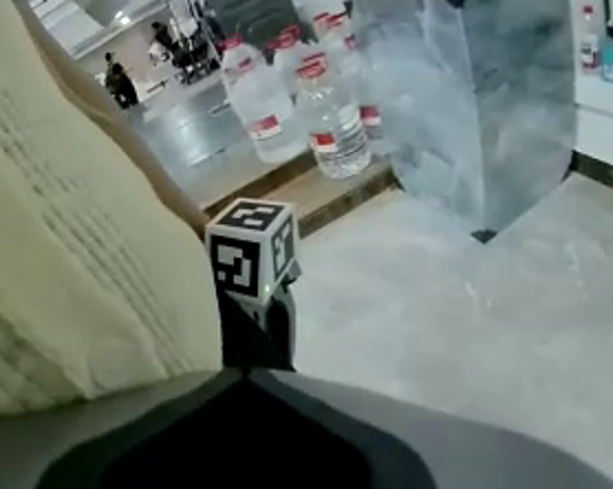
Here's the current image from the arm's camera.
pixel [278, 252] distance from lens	34.3 cm
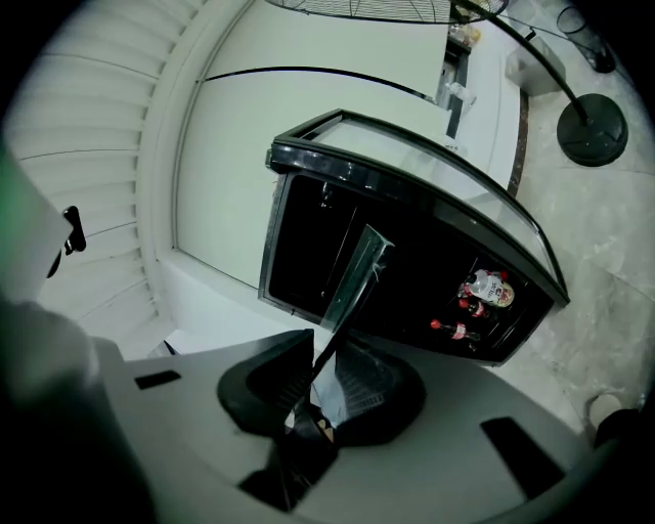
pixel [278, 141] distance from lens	22.0 cm
